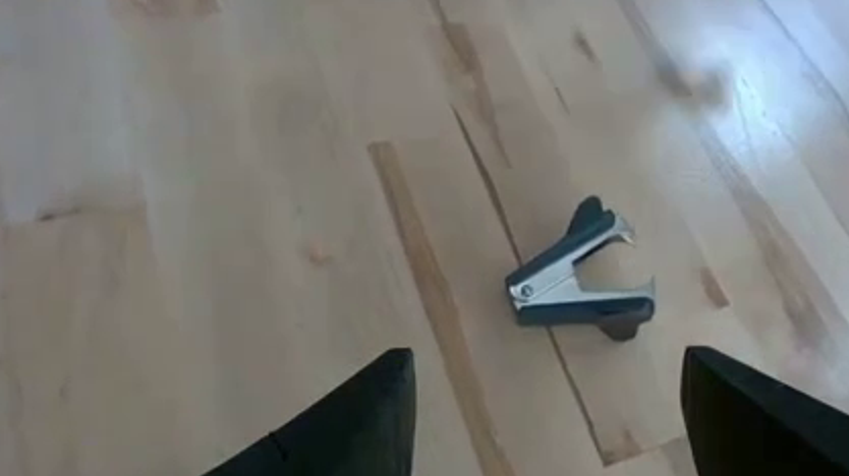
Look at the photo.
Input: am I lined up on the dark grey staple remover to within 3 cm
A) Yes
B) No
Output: B
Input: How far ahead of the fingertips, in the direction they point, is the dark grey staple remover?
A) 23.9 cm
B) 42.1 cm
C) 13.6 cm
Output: C
